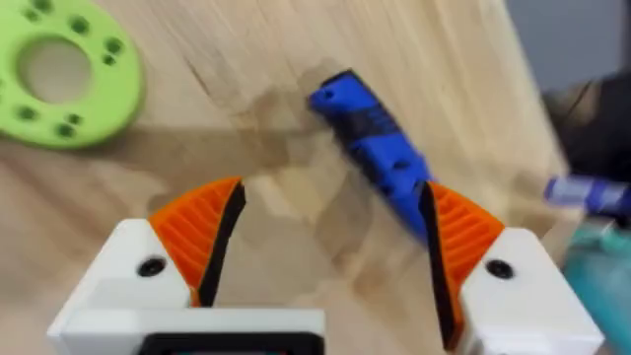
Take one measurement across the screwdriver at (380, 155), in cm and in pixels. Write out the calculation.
Actual size: about 4.6 cm
Endpoints: (362, 170), (405, 135)
Size in pixels = sqrt((405 - 362)^2 + (170 - 135)^2) = 55 px
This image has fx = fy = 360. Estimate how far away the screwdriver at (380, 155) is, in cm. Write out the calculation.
Depth = focal length * actual size / size in pixels = 360 * 4.6 / 55 = 30.1 cm
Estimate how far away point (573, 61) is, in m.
1.045
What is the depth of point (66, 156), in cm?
23.0
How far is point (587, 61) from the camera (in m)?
1.072
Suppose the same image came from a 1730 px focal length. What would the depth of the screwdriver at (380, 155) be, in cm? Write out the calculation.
Depth = focal length * actual size / size in pixels = 1730 * 4.6 / 55 = 144.7 cm
